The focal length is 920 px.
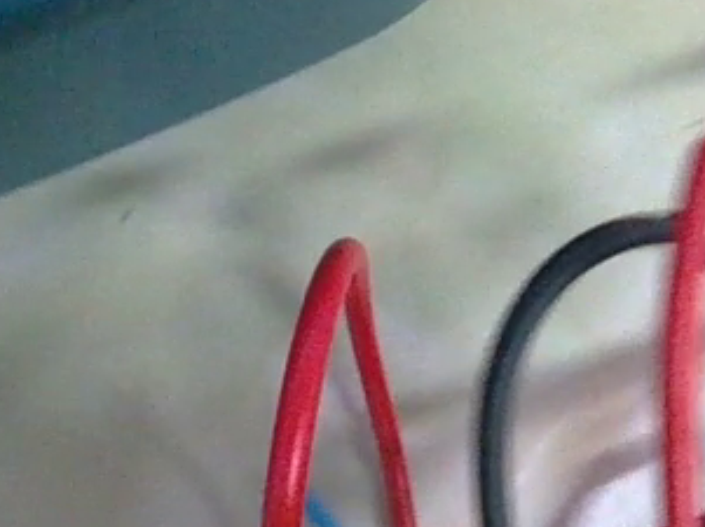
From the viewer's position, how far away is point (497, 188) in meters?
0.134

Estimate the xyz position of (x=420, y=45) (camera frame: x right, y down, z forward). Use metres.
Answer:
(0.010, -0.032, 0.137)

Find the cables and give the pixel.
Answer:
(682, 397)

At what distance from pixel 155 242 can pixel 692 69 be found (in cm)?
8.5

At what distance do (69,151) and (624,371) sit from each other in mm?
81

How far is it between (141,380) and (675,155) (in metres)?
0.085

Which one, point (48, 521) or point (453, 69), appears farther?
point (453, 69)

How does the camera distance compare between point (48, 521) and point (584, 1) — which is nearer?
point (48, 521)

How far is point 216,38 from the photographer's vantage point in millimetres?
86

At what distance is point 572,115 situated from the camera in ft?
0.457

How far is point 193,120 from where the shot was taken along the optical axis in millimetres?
127

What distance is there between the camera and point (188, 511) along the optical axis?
0.376 feet

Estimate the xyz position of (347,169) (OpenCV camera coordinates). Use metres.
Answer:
(-0.001, -0.013, 0.130)

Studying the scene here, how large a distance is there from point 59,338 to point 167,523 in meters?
0.028

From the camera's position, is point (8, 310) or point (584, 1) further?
point (584, 1)

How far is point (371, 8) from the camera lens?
4.25 inches

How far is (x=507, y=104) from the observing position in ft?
0.452

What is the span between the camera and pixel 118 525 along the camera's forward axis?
0.369ft
